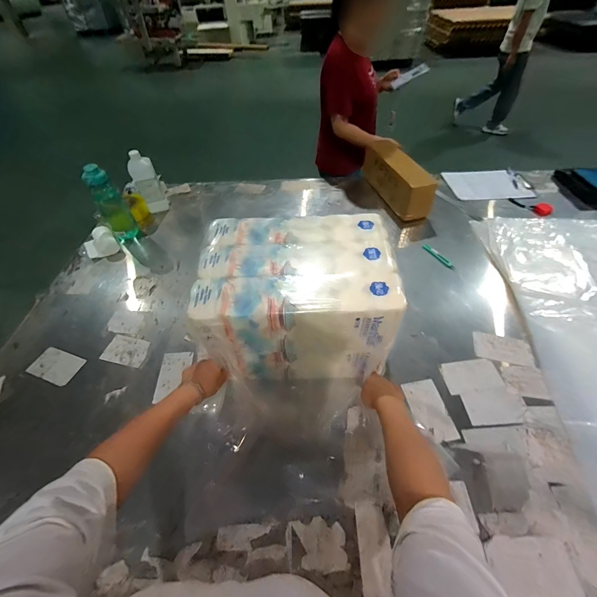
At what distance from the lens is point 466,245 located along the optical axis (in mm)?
939

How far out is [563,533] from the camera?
47.8 centimetres

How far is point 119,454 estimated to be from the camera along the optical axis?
36.4 centimetres

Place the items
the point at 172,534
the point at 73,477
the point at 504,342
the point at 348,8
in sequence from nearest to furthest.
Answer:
the point at 73,477 → the point at 172,534 → the point at 504,342 → the point at 348,8

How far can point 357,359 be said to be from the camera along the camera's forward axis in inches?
23.65

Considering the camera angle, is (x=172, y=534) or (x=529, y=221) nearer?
(x=172, y=534)

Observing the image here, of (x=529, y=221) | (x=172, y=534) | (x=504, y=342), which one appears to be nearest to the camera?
(x=172, y=534)

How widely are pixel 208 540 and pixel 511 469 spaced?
0.569 m

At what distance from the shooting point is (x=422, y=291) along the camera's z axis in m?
0.841

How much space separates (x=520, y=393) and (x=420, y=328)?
0.245 m

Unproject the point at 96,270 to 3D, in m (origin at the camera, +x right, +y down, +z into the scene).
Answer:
(-0.670, -0.093, 0.936)

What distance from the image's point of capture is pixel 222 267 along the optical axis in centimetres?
54.2

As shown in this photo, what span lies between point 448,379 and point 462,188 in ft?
2.822

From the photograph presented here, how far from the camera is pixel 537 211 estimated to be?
1.037 metres

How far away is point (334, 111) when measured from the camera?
4.155 feet

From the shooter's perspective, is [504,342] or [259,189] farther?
[259,189]

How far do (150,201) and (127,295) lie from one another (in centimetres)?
46.9

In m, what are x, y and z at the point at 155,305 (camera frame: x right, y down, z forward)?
(-0.423, 0.020, 0.837)

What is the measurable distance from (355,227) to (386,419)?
38.5 cm

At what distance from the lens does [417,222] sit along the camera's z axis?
1.048 meters

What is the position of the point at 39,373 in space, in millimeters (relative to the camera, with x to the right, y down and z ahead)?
(-637, 185, 695)

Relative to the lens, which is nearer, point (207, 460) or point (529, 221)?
point (207, 460)

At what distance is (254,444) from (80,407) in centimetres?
42.3
